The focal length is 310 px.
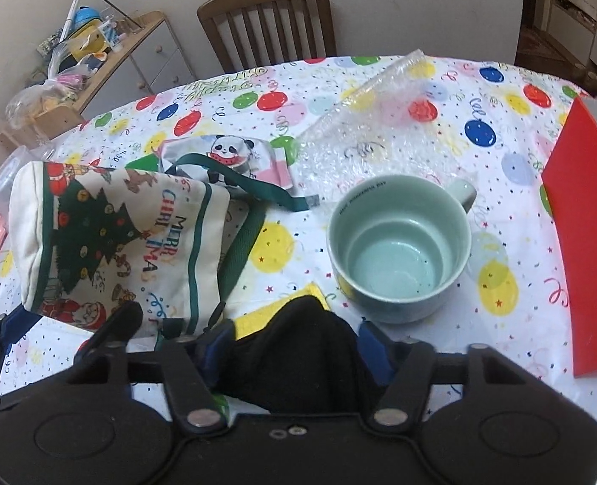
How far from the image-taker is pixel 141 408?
0.174 feet

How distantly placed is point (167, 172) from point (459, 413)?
0.252 metres

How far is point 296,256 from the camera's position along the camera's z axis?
26.6 centimetres

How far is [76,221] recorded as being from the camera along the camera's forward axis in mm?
142

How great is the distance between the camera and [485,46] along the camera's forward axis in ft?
2.868

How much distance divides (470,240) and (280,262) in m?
0.155

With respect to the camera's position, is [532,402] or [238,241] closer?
[532,402]

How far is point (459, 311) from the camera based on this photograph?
0.698ft

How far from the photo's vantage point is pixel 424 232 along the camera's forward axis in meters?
0.220

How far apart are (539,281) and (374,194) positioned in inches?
6.39

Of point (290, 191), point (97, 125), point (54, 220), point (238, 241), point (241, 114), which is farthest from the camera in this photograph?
point (97, 125)

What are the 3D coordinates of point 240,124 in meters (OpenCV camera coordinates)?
(-0.074, -0.150, 0.378)

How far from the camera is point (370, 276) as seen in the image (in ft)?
0.772

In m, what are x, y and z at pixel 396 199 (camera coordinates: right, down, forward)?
(0.068, -0.030, 0.211)

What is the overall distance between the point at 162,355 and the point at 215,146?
24.7 cm

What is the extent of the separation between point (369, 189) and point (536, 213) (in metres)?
0.179

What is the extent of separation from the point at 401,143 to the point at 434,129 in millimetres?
47

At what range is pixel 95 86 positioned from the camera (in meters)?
0.598

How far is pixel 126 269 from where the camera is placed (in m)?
0.193

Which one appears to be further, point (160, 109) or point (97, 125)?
point (97, 125)

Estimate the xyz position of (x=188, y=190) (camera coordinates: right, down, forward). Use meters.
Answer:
(-0.082, -0.039, 0.224)

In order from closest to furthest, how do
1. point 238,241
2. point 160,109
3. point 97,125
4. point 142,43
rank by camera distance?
point 238,241, point 160,109, point 97,125, point 142,43

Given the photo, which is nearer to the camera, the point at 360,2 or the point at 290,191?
the point at 290,191
